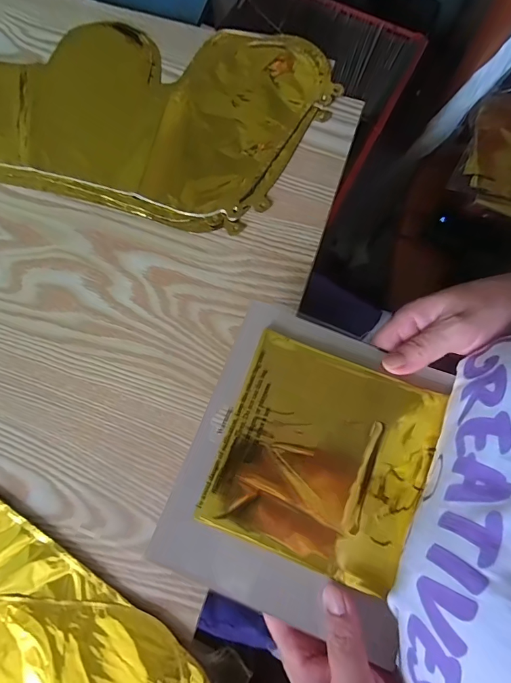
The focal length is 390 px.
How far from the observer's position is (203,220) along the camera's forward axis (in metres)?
0.370

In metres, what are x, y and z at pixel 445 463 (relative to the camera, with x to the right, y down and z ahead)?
(0.105, 0.069, 0.231)

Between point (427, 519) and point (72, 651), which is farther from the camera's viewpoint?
point (72, 651)

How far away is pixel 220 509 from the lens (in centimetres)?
24.5

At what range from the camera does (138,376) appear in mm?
331

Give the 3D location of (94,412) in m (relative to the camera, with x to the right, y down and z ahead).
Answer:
(-0.140, 0.060, 0.321)

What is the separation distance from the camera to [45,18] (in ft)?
1.370

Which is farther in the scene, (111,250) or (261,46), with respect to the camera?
(261,46)

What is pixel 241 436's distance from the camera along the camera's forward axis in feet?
0.864

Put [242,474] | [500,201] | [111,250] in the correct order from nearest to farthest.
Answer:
1. [242,474]
2. [111,250]
3. [500,201]

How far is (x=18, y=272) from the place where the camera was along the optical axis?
34.6 cm

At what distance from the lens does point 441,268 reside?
775 mm

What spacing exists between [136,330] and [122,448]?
0.337 ft

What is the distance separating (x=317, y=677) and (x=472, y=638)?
0.351 ft

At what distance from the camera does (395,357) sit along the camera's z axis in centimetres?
29.1

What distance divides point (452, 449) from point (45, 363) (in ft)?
1.034

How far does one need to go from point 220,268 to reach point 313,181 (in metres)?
0.128

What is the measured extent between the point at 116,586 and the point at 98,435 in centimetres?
11.6

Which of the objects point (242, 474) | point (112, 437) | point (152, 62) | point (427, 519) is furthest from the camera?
point (152, 62)

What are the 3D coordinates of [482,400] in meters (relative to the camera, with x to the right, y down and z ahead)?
(0.122, 0.032, 0.227)

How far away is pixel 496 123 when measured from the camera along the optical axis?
0.743 m

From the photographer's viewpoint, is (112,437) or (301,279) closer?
(112,437)

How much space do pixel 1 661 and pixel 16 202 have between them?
0.388 metres
